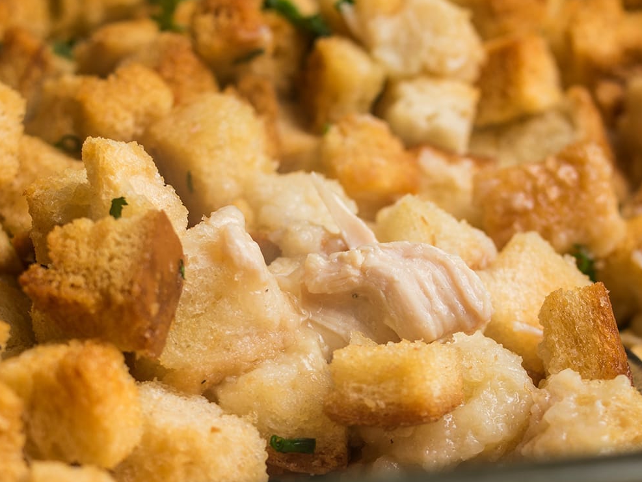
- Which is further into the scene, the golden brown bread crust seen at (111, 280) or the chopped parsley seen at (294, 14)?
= chopped parsley
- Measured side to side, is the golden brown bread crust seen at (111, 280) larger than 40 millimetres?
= no
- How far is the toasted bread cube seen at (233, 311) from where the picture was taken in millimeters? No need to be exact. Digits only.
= 183
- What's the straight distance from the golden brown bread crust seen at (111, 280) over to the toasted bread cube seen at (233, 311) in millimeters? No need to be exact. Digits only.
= 21
